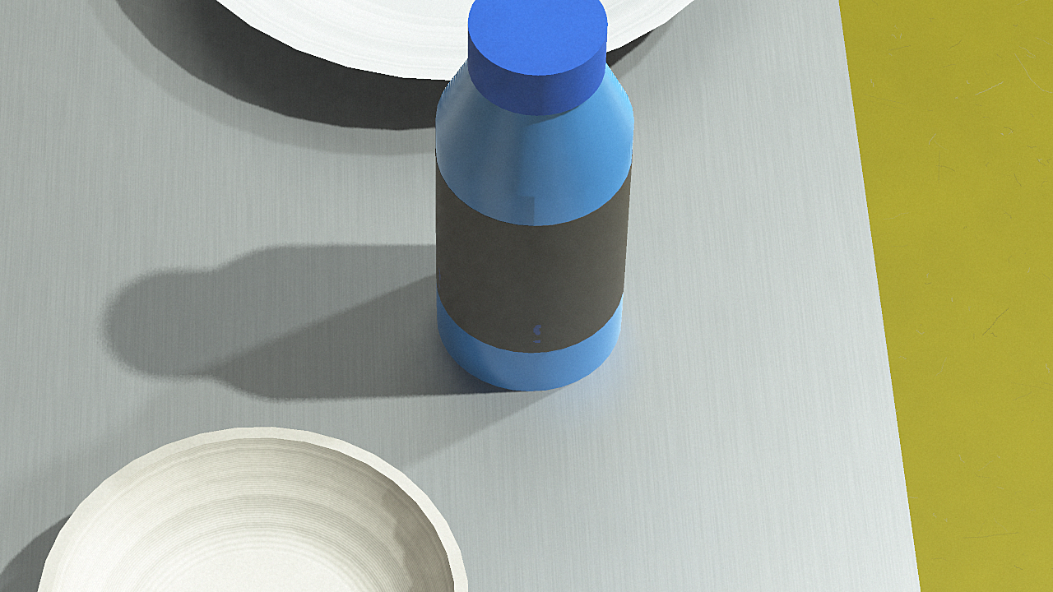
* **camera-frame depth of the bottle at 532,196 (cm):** 75.3
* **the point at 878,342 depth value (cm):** 82.0
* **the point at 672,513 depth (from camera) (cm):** 78.9
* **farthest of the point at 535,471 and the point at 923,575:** point at 923,575
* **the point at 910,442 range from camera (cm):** 139.5
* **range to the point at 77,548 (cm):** 75.9
